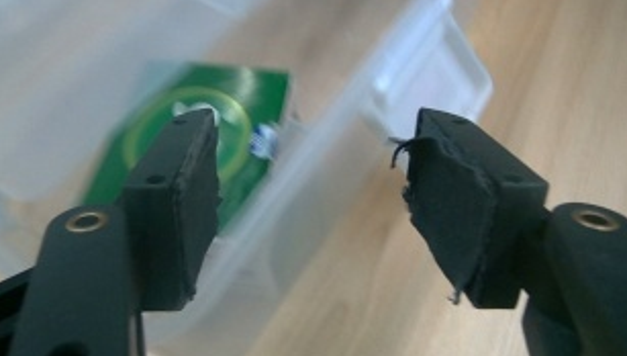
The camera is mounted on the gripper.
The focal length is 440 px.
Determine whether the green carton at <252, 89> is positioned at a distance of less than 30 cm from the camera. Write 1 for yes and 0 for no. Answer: 1
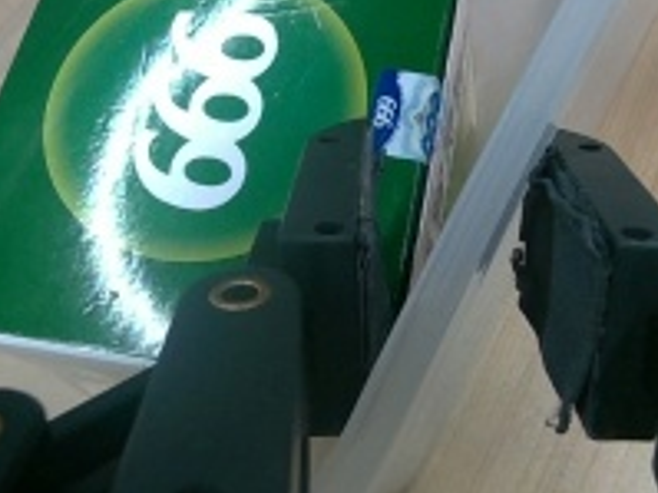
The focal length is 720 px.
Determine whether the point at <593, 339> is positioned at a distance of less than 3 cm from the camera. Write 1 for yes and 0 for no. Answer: 0
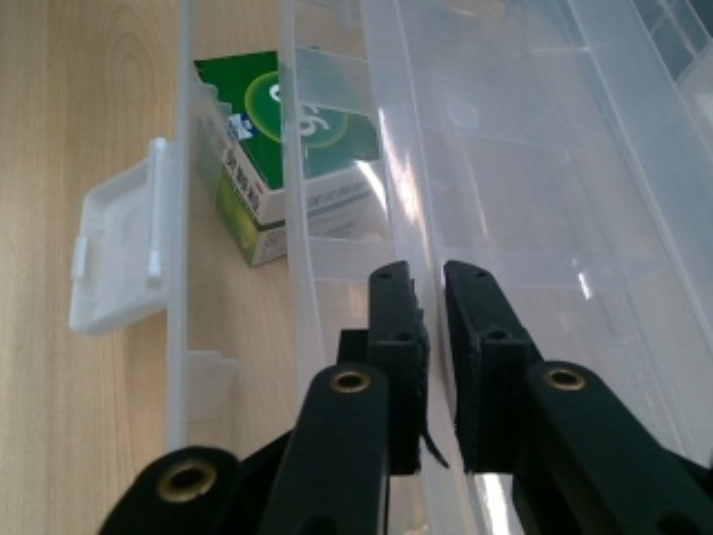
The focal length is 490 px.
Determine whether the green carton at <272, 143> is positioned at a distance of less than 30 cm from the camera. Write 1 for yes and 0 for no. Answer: 1
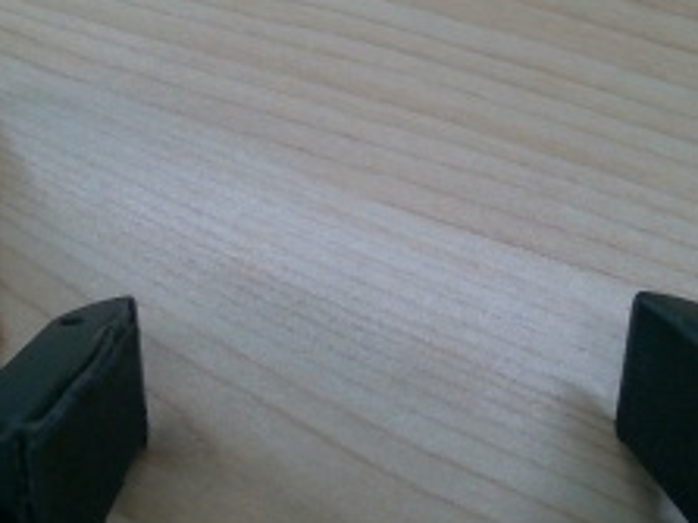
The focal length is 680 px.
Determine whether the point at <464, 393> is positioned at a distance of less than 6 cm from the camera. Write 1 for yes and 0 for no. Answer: 0
